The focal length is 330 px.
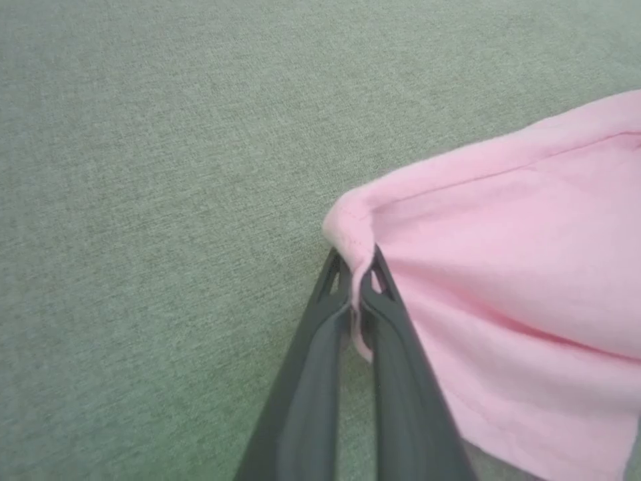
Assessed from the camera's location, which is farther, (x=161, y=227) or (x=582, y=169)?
(x=582, y=169)

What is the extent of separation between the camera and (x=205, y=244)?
5.25 inches

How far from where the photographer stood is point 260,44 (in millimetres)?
188

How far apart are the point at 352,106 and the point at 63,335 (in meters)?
0.159

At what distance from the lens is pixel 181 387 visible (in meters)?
0.113

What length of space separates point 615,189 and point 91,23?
306 mm

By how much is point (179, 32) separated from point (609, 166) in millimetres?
255

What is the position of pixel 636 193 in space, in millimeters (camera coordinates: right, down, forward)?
(175, -26, 167)

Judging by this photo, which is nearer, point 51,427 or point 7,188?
point 51,427

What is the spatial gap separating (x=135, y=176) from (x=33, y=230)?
4.1 cm

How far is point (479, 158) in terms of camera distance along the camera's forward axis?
152 mm

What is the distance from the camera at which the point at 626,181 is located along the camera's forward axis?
170 millimetres

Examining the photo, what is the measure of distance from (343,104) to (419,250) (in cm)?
9.2

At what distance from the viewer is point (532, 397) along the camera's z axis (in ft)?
0.412

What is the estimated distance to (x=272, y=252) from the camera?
0.442 ft

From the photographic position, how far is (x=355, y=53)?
195 mm

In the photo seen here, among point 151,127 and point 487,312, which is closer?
point 487,312

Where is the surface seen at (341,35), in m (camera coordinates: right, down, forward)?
(0.013, -0.129, 0.201)

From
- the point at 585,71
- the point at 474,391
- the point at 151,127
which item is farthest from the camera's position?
the point at 585,71

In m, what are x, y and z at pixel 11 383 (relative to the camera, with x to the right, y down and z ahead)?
(-0.098, 0.046, 0.108)

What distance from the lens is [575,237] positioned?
150mm

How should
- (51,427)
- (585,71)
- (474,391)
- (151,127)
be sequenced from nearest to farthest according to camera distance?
1. (51,427)
2. (474,391)
3. (151,127)
4. (585,71)

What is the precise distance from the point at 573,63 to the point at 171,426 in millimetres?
327
